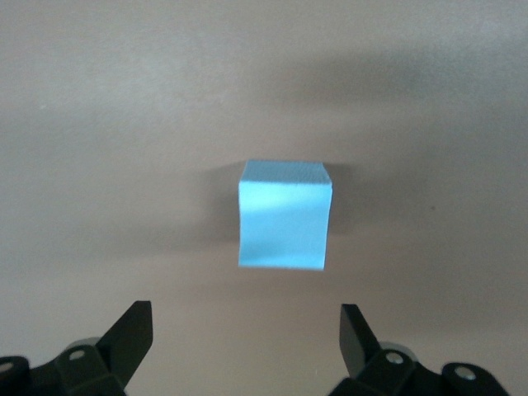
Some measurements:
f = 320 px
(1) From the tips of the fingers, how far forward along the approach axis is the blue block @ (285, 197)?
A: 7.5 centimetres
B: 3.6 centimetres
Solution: B
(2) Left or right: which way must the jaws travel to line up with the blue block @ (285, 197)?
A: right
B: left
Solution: A
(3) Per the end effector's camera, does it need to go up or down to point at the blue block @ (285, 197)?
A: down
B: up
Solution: B
